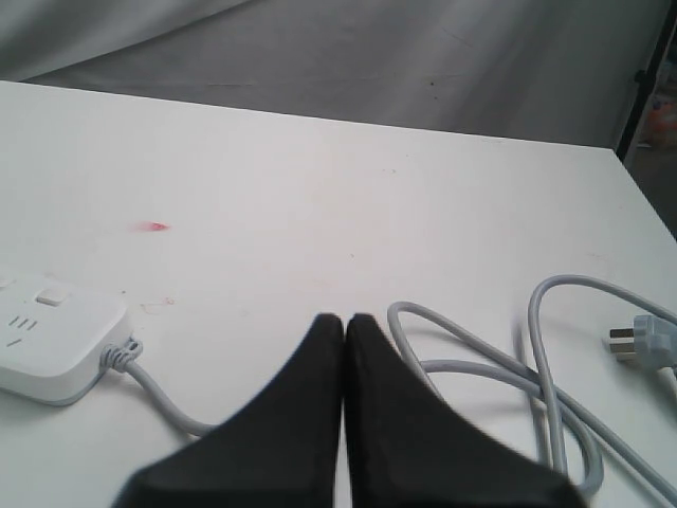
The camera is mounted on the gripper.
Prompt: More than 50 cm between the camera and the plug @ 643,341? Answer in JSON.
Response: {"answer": false}

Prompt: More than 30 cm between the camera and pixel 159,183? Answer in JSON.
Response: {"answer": true}

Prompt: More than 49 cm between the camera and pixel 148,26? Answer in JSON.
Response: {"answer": true}

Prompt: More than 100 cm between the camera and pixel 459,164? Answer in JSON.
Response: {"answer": false}

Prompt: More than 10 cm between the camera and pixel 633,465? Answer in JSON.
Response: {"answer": true}

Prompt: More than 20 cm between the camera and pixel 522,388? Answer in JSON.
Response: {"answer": true}

